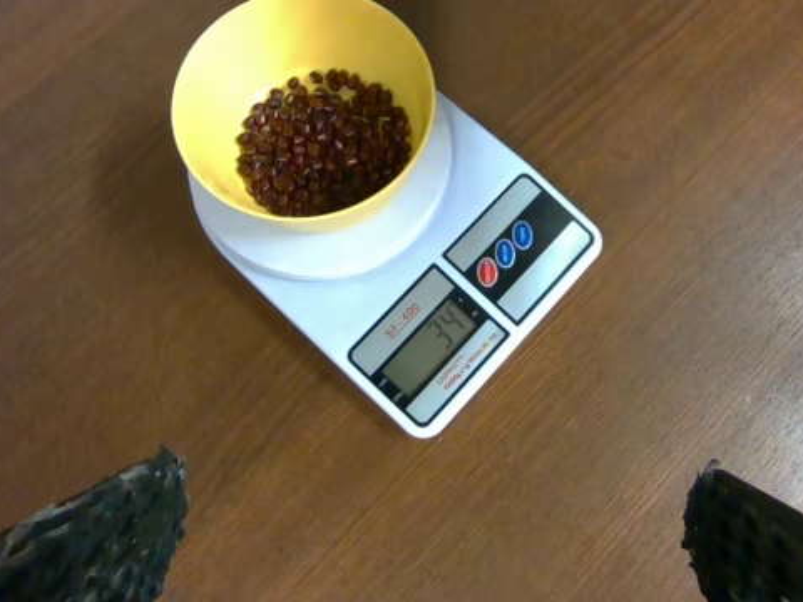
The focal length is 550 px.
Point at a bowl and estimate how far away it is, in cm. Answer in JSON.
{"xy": [278, 39], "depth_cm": 27.5}
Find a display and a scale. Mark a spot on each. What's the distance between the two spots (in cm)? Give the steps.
Display: at (445, 331), depth ~ 28.7 cm
Scale: at (419, 291), depth ~ 28.8 cm
Difference across the image ~ 2.5 cm
Depth difference = 28.8 - 28.7 = 0.1 cm
Distance = sqrt(difference across the image**2 + depth difference**2) = sqrt(2.5**2 + 0.1**2) = 2.5 cm
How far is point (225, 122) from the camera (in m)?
0.28
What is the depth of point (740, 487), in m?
0.09
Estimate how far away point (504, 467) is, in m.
0.29
